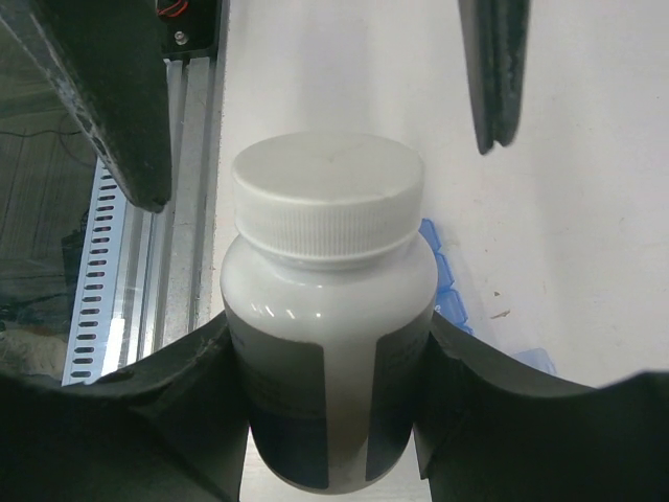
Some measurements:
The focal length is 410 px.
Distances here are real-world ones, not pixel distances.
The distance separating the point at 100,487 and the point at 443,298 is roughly 26.7 centimetres.
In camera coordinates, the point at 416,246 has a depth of 8.6 centimetres.
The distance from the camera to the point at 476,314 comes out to 31.2 centimetres.
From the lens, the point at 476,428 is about 6.8 centimetres away.
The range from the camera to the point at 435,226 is 33.5 centimetres.
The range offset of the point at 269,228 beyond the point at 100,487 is 2.1 centimetres.
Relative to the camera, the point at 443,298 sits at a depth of 29.6 centimetres.
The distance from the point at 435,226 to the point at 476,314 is 7.7 centimetres.
